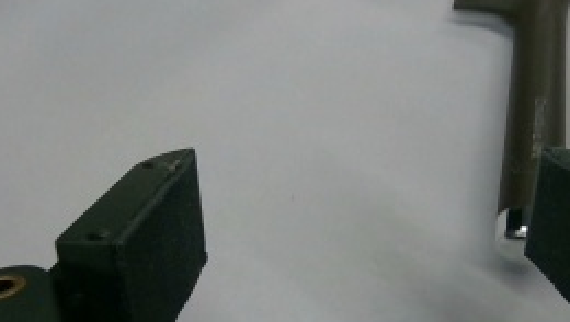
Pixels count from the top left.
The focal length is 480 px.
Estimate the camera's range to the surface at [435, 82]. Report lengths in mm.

Around 189mm.

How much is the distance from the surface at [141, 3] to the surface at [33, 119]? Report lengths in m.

Around 0.086m.

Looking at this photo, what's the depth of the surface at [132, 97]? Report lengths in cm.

Around 23.4cm.

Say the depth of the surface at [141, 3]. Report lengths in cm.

Around 27.8cm.

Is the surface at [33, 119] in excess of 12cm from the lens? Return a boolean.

True

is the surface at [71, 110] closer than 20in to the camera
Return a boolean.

True

